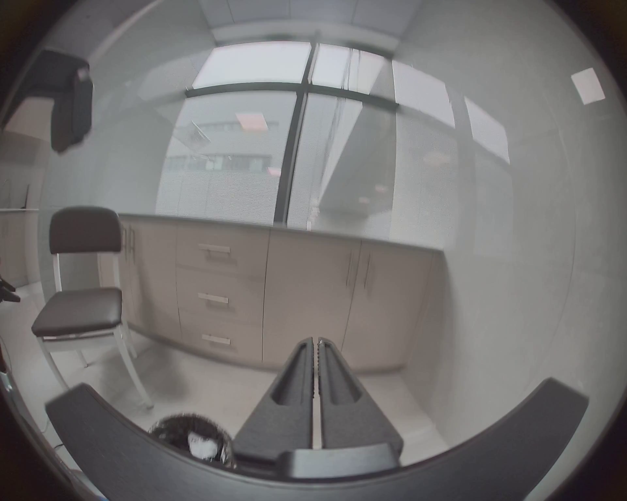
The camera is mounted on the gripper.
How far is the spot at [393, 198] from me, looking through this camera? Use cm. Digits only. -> 121.5
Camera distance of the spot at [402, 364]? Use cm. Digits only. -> 79.7
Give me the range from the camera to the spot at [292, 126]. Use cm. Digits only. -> 109.3
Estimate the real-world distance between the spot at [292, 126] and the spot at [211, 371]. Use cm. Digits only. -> 166.9
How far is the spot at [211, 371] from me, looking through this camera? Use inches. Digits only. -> 27.0
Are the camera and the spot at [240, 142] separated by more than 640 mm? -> Yes
